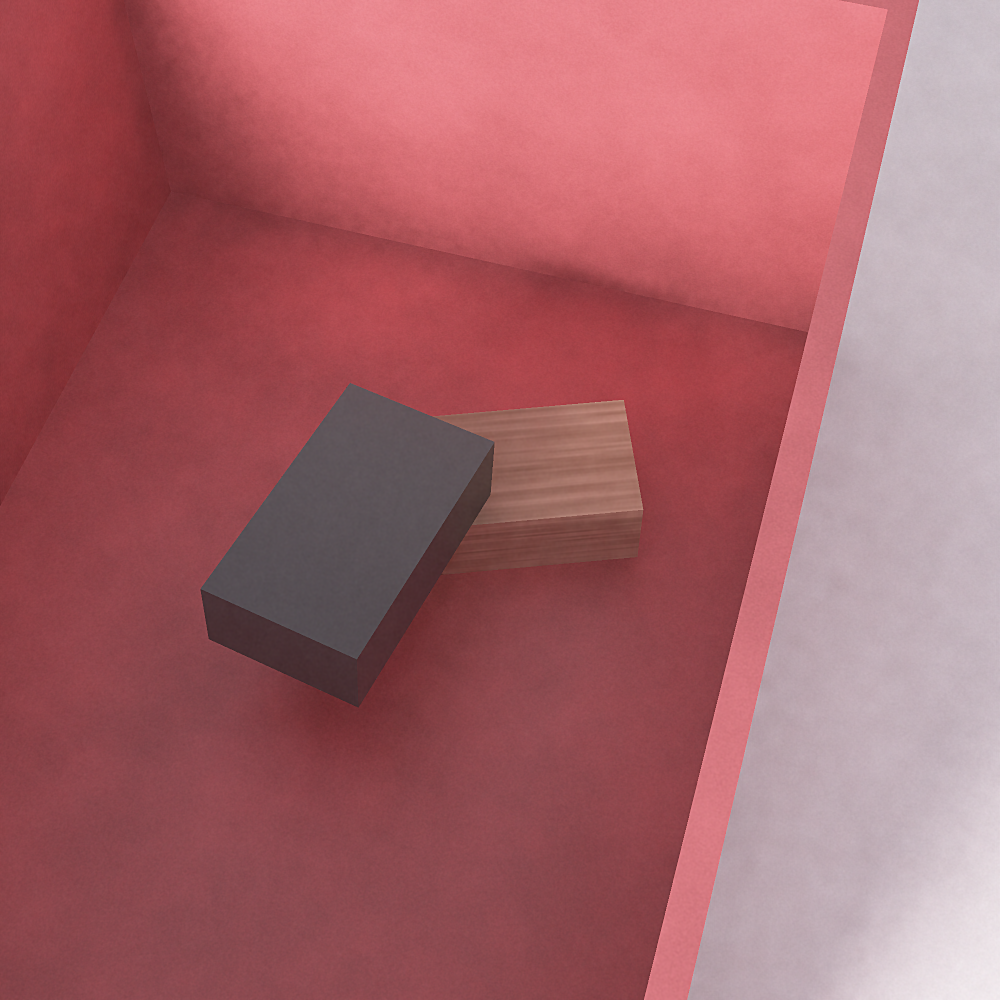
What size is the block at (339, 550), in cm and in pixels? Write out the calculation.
True span ≈ 10.3 cm
Edge pixels: (268, 666), (424, 414)
Span in the image = √((424 − 268)² + (666 − 414)²) = 296 px
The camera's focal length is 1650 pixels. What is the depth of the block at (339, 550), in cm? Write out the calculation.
Distance = focal length × true span ÷ span in the image = 1650 × 10.3 ÷ 296 = 57.4 cm
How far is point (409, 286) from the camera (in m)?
0.692
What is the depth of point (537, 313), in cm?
68.4
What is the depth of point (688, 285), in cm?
67.5
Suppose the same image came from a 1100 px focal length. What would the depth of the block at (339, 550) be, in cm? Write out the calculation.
Distance = focal length × true span ÷ span in the image = 1100 × 10.3 ÷ 296 = 38.3 cm
